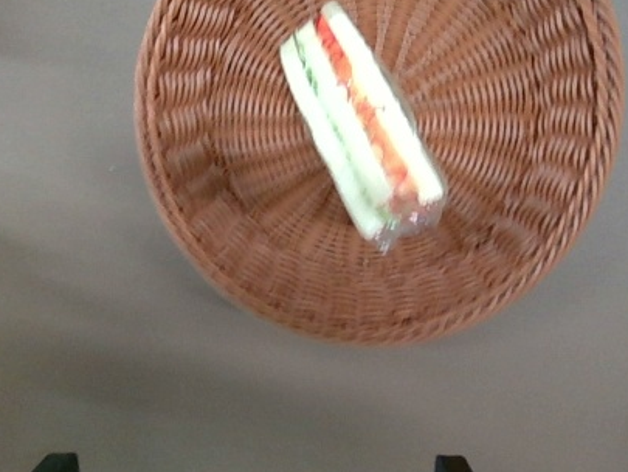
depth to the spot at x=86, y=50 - 42.0 centimeters
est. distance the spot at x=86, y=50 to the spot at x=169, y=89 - 8.7 centimeters
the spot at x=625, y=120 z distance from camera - 41.0 centimeters
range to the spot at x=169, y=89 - 38.0 centimeters
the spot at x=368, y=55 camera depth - 34.1 centimeters
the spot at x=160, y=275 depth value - 46.5 centimeters
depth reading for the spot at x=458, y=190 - 41.5 centimeters
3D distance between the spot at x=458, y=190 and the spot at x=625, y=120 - 12.1 centimeters
